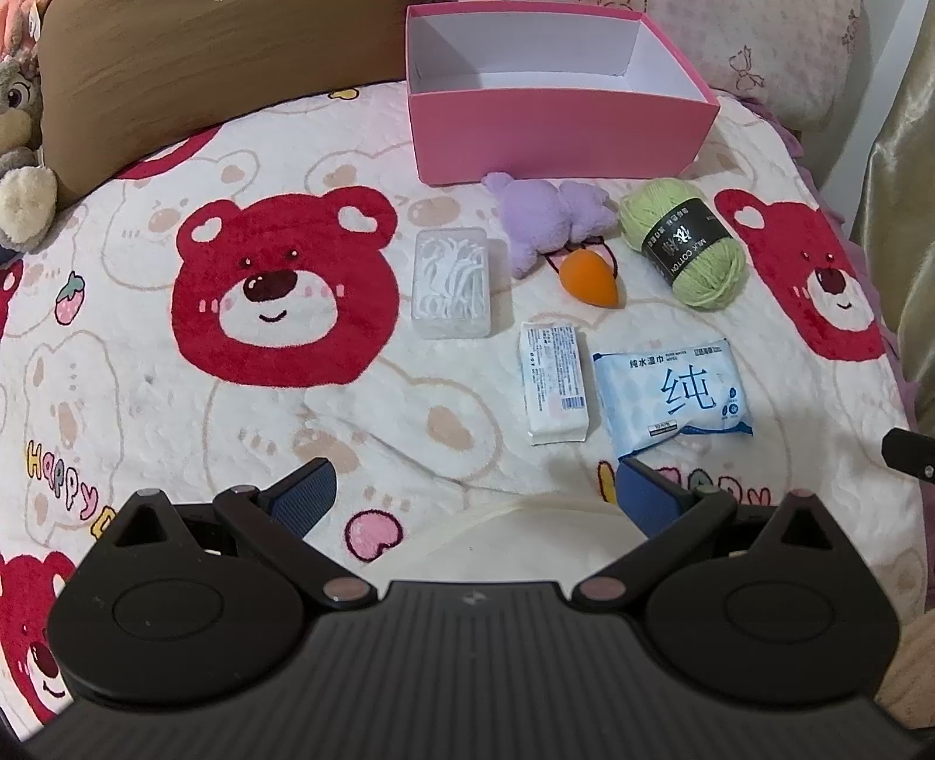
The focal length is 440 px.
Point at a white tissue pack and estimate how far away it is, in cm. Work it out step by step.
Location: (554, 384)
Endpoints: (547, 323), (560, 442)
Span in pixels = √((560 − 547)² + (442 − 323)²) = 120 px
Actual span ≈ 8.9 cm
Depth = focal length × actual span / span in pixels = 440 × 8.9 / 120 = 32.6 cm
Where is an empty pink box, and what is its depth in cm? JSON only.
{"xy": [554, 139], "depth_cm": 35.1}
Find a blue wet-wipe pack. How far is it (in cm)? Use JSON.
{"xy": [673, 395], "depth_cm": 30.3}
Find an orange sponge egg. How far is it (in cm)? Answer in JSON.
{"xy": [591, 279], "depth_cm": 33.3}
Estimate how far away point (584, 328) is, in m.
0.35
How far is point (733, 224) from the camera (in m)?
0.39
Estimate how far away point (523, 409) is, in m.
0.32
